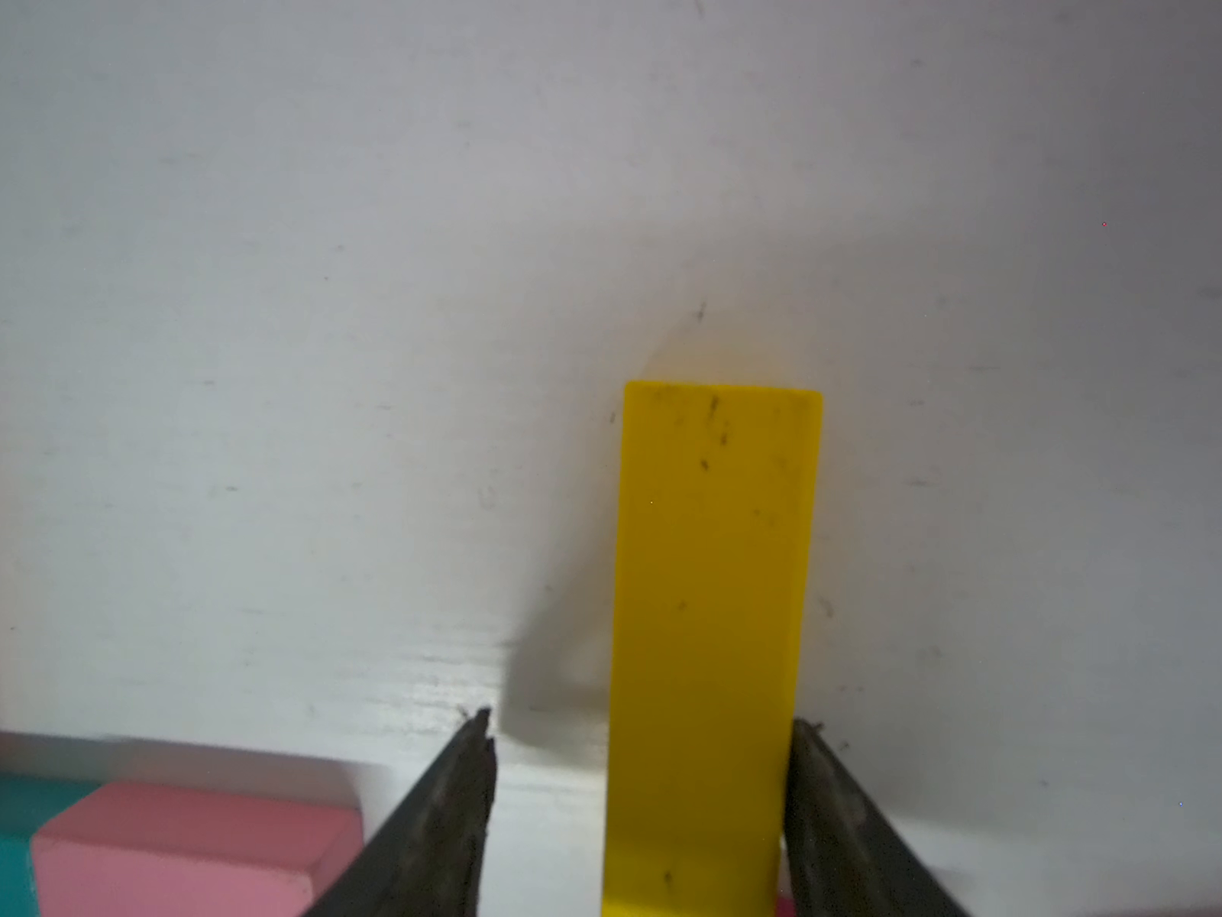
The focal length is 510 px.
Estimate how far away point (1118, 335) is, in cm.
8.5
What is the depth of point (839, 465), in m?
0.09
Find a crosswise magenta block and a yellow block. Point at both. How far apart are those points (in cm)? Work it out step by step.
Crosswise magenta block: pixel (145, 851), depth ≈ 9.8 cm
Yellow block: pixel (721, 447), depth ≈ 8.0 cm
Difference in the image plane ≈ 12.9 cm
Depth difference = 9.8 − 8.0 = 1.8 cm
Total distance = √(difference in the image plane² + depth difference²) = √(12.9² + 1.8²) = 13.0 cm
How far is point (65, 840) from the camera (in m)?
0.10
